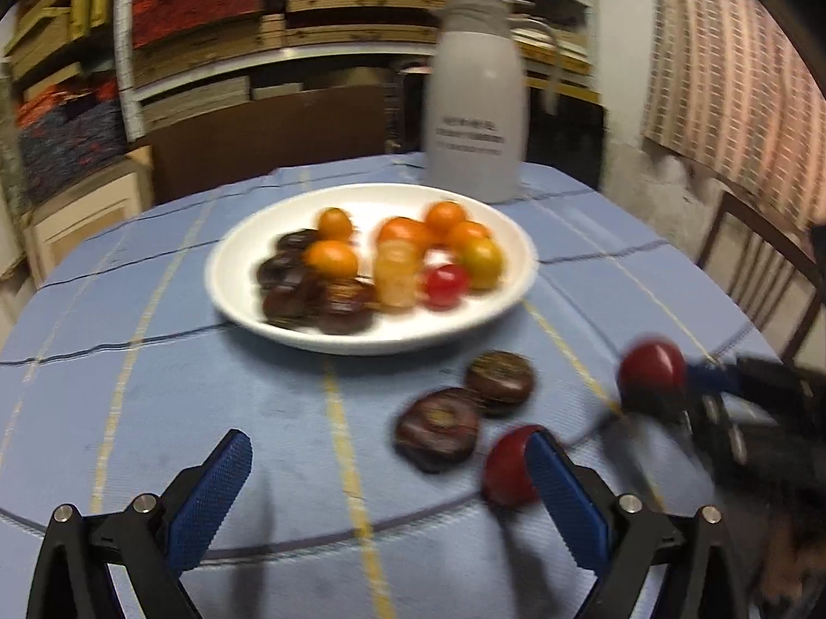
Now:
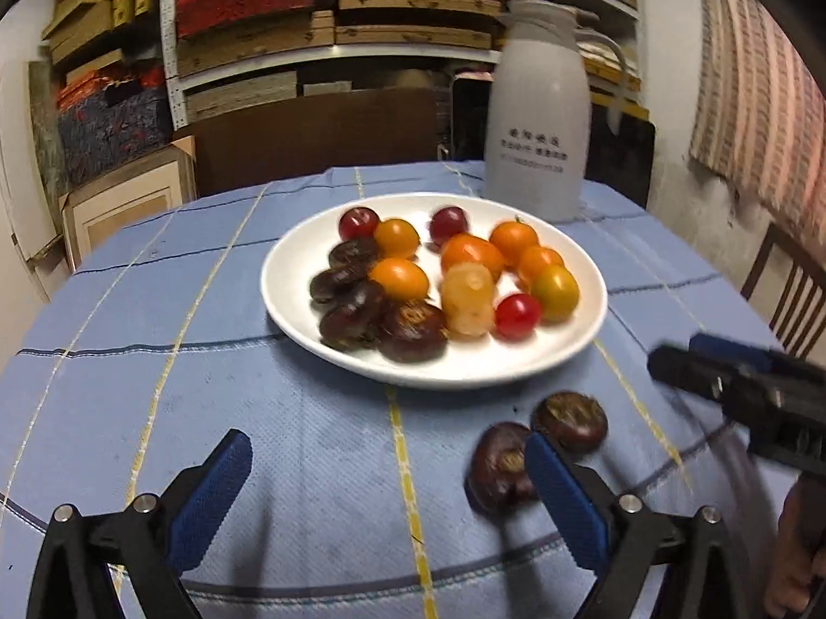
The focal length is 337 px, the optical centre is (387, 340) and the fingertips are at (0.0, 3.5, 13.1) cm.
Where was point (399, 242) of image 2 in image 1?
[336, 229]
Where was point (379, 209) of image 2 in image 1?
[319, 201]
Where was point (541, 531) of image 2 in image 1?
[474, 482]
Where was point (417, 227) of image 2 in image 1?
[353, 214]
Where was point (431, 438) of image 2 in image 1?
[364, 400]
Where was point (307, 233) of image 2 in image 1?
[253, 228]
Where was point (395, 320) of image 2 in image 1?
[328, 297]
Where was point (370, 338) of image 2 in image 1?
[306, 315]
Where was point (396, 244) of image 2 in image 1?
[333, 230]
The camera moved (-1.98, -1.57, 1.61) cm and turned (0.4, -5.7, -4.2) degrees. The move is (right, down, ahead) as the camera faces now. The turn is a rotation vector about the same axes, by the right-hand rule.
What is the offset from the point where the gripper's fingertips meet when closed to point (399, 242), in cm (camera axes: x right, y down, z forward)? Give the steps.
Match in image 1: (336, 229)
Lens distortion: too large to triangulate
Estimated depth ~ 26.2 cm
Right of the camera ~ 1.0 cm
Down from the camera ~ -7.8 cm
From the fingertips = (right, down, depth) - fingertips = (1.0, -7.8, 26.2) - (0.0, 3.5, 13.1) = (1.0, -11.3, 13.1) cm
Between the fingers? no
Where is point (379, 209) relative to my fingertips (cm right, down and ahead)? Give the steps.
Match in image 1: (319, 201)
Lens distortion: too large to triangulate
Estimated depth ~ 32.7 cm
Right of the camera ~ -0.8 cm
Down from the camera ~ -13.5 cm
From the fingertips = (right, down, depth) - fingertips = (-0.8, -13.5, 32.7) - (0.0, 3.5, 13.1) = (-0.8, -17.0, 19.6) cm
Between the fingers? no
